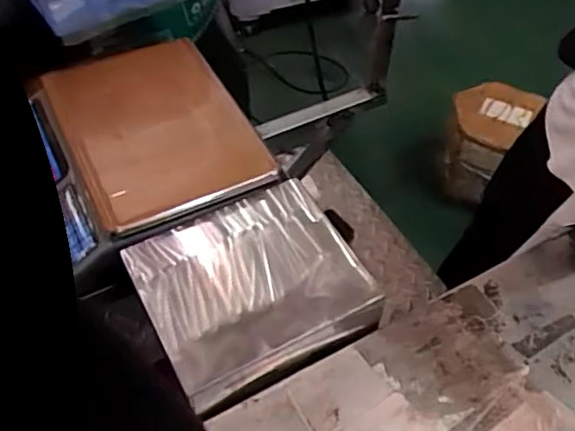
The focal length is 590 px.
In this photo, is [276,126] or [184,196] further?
[276,126]

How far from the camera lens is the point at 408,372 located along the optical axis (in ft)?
2.17

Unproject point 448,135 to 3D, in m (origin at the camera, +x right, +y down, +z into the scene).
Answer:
(0.455, -0.225, 1.677)

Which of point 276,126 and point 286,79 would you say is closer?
point 276,126

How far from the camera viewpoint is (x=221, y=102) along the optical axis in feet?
2.60

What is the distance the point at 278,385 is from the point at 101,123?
1.308 ft

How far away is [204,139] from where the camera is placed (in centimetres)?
76.6

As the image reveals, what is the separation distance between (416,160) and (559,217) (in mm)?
1074

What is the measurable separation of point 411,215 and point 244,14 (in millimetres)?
987

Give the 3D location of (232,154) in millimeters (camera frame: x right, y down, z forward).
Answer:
(-69, -77, 748)

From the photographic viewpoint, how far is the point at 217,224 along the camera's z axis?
2.308ft

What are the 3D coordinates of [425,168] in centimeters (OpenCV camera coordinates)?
(42.1, -14.3, 181.2)

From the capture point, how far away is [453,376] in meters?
0.66

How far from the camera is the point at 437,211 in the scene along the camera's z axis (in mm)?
1745

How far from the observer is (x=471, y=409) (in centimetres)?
63.8

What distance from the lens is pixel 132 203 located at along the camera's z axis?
2.269ft

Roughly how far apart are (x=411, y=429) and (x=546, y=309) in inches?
9.18

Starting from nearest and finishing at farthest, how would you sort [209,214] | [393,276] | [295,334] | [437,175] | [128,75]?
[295,334], [209,214], [128,75], [393,276], [437,175]

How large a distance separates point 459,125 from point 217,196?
3.674ft

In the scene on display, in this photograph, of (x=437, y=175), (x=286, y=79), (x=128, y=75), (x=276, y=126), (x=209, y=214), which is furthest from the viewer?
(x=286, y=79)

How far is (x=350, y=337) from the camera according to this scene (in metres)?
0.69

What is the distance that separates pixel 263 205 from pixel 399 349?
0.23m

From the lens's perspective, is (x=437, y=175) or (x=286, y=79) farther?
(x=286, y=79)
